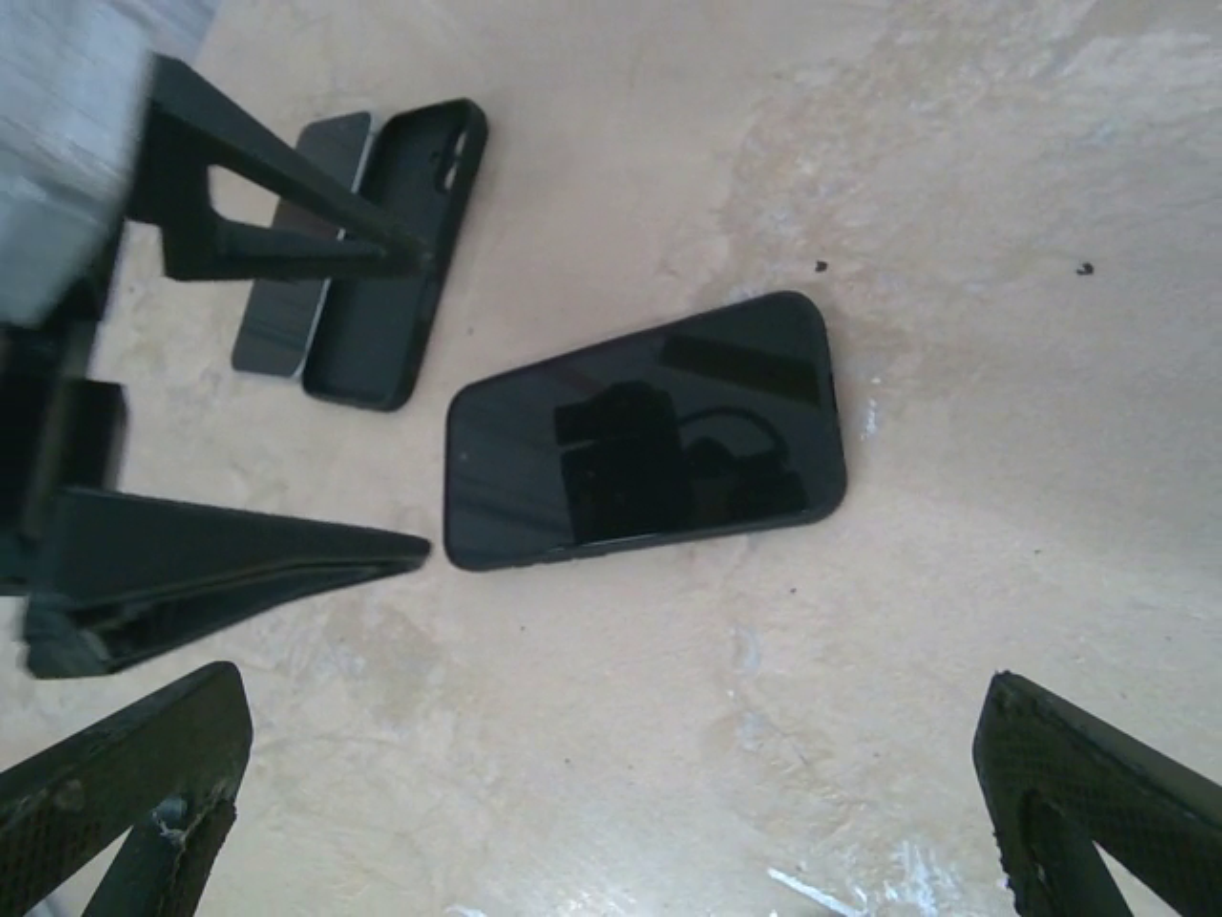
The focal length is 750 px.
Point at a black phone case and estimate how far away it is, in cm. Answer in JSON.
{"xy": [365, 341], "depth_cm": 35.1}
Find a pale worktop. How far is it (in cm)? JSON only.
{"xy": [993, 232], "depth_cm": 21.4}
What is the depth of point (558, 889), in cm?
23.6
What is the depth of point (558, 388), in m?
0.278
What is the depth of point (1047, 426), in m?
0.195
